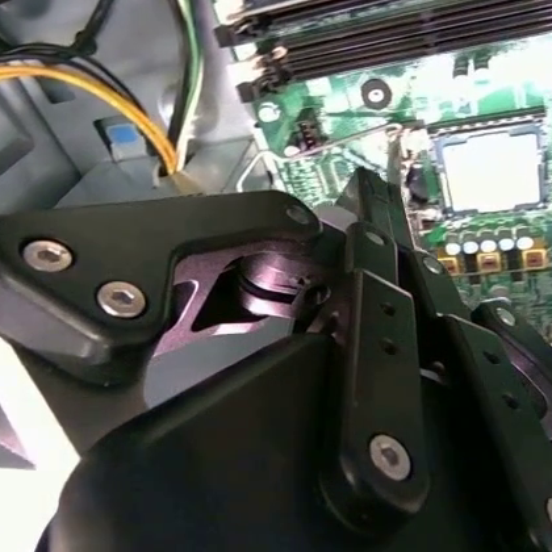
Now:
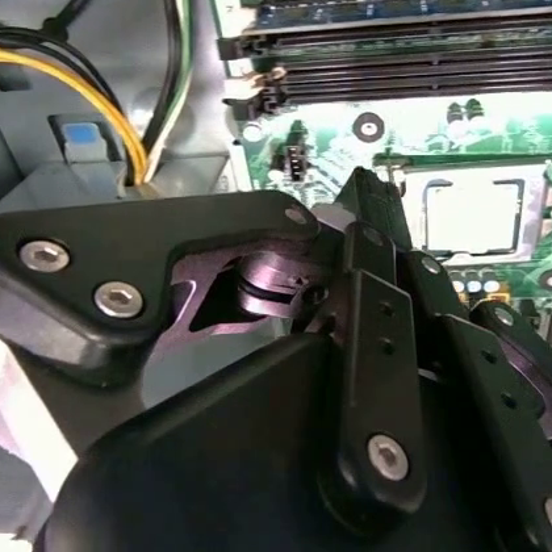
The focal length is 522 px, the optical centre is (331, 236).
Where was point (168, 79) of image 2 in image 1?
[181, 73]
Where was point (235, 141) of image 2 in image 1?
[256, 123]
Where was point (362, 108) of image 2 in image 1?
[366, 75]
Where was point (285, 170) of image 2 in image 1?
[301, 145]
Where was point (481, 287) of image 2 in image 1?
[514, 244]
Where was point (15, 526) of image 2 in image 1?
hidden
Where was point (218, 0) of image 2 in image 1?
out of view
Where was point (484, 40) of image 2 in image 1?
out of view
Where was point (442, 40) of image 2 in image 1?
out of view
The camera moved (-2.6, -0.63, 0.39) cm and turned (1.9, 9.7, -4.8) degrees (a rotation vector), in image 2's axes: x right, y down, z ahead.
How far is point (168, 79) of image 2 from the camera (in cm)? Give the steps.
Same point in image 1: (181, 73)
Lens distortion: small
Corrected for the turn = (181, 73) rotated by (-1.9, -9.7, 4.8) degrees = (96, 66)
Parallax in x = 96 - 168 = -72 px
Pixels from centre = 96 - 331 = -235 px
Depth = (focal length * move right - pixels from centre * move ahead) / parallax = (522 * (-2.6) - (-235) * 0.39) / (-72) = (-1357.2 - (-91.65)) / (-72) = -1265.55 / (-72) = 17.6 cm
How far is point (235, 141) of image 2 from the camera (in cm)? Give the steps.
Same point in image 1: (256, 123)
Lens distortion: small
Corrected for the turn = (256, 123) rotated by (-1.9, -9.7, 4.8) degrees = (173, 127)
Parallax in x = 173 - 235 = -62 px
Pixels from centre = 173 - 331 = -158 px
Depth = (focal length * move right - pixels from centre * move ahead) / parallax = (522 * (-2.6) - (-158) * 0.39) / (-62) = (-1357.2 - (-61.62)) / (-62) = -1295.58 / (-62) = 20.9 cm
